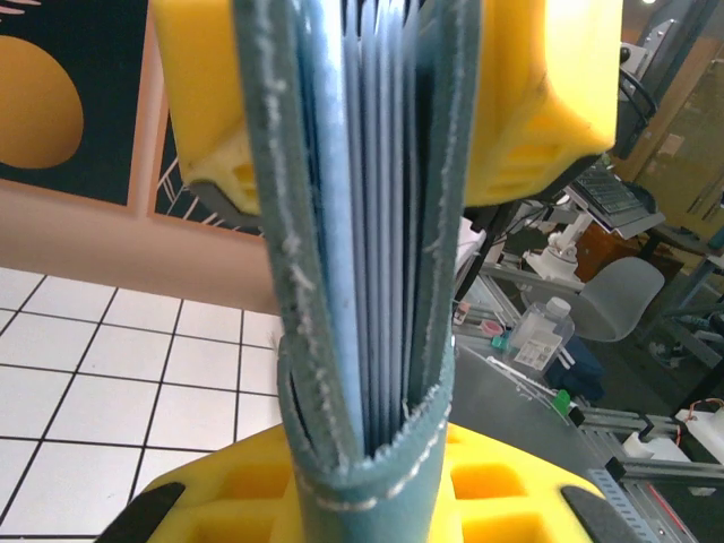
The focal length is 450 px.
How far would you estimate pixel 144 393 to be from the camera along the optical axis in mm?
560

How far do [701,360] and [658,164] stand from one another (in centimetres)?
160.4

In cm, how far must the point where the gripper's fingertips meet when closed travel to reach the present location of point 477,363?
82.4

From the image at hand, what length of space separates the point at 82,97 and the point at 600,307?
1.588 m

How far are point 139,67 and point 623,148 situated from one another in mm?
652

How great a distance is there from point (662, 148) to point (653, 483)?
11.959 feet

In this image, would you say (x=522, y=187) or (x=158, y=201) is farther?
(x=158, y=201)

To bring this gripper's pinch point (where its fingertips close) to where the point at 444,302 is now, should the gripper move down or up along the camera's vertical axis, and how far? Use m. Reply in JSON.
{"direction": "up", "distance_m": 0.031}

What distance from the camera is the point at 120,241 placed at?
739mm

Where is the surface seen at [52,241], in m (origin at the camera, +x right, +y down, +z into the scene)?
(-0.497, -0.053, 0.717)

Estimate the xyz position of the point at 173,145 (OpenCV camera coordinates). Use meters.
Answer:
(-0.286, -0.198, 0.683)

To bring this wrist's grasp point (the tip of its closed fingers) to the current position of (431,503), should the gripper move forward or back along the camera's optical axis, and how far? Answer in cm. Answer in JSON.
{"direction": "back", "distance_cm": 3.7}

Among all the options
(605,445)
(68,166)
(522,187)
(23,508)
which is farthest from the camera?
(605,445)

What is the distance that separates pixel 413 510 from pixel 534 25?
67 millimetres

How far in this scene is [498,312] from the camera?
109.3cm

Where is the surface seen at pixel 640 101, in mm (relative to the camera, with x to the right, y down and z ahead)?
(328, -202, 517)

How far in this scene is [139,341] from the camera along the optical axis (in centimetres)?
63.1

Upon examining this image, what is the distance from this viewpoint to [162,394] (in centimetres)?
56.7

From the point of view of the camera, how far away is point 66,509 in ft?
1.376

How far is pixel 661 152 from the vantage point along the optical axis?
3.530 metres

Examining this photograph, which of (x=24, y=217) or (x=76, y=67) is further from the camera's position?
(x=24, y=217)

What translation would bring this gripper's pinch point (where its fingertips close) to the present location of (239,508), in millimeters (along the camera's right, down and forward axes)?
(-17, -3, -35)

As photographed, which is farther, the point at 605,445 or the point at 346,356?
the point at 605,445

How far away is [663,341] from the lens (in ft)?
10.050

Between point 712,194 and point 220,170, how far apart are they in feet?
13.849

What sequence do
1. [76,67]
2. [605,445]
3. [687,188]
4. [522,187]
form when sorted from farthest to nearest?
[687,188]
[605,445]
[76,67]
[522,187]

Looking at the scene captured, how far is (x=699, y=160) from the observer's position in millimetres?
3357
